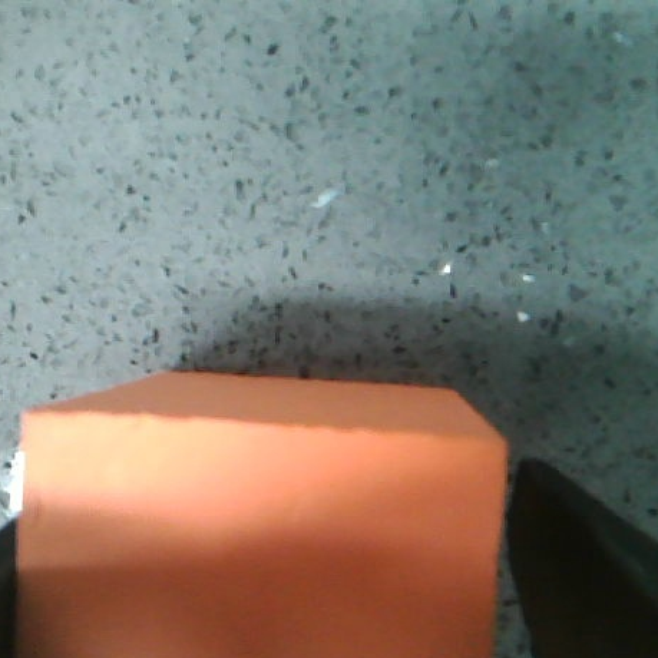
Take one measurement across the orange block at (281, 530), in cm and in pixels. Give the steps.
Physical size ≈ 5.8 cm
Opposite edges: (17, 530), (502, 530)
Size in pixels = 502 − 17 = 485 px
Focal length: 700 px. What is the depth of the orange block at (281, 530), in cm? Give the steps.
Distance = focal length × physical size / size in pixels = 700 × 5.8 / 485 = 8.4 cm
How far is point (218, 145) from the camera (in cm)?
14.7
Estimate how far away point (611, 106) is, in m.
0.14
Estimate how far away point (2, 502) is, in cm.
15.0
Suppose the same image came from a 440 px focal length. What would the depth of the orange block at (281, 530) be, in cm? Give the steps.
Distance = focal length × physical size / size in pixels = 440 × 5.8 / 485 = 5.3 cm
